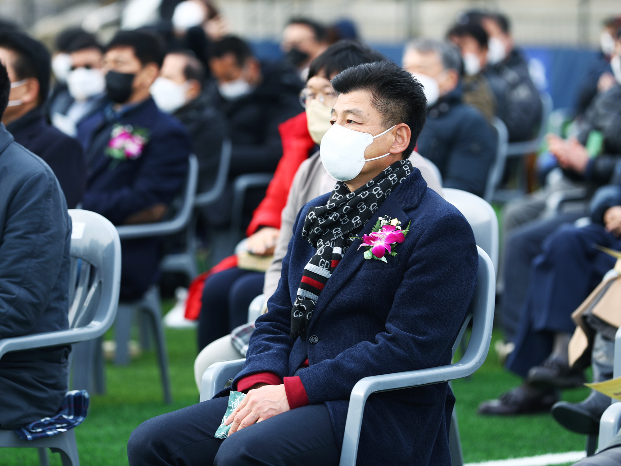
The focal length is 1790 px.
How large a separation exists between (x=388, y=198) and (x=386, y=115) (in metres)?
0.26

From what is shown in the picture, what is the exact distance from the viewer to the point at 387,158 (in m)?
5.35

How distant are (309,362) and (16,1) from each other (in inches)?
1275

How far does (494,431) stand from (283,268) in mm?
3051

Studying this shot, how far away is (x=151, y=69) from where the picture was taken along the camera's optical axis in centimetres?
1040

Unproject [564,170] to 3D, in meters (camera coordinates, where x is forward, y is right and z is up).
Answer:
(10.50, 1.49, 0.37)

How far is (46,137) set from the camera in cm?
828

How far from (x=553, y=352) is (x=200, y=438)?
4330 mm

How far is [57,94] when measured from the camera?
16.1 m

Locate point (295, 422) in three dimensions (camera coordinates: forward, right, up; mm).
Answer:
(4711, -40, -500)

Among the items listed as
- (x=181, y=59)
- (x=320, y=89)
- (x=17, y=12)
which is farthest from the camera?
(x=17, y=12)

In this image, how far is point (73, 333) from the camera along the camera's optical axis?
5811 millimetres

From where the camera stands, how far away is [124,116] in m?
10.2

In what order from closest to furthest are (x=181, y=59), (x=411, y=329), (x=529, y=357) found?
(x=411, y=329) → (x=529, y=357) → (x=181, y=59)

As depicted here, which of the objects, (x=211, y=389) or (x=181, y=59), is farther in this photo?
(x=181, y=59)

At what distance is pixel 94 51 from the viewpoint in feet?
46.5

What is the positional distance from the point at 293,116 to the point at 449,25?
21.1 meters

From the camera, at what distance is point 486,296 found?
5.20 meters

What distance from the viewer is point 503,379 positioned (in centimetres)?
1038

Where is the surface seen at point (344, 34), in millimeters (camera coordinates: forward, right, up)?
(18204, 347, 2021)

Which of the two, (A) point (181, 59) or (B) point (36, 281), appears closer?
(B) point (36, 281)

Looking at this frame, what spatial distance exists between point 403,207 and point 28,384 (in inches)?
54.8

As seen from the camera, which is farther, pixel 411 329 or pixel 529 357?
pixel 529 357
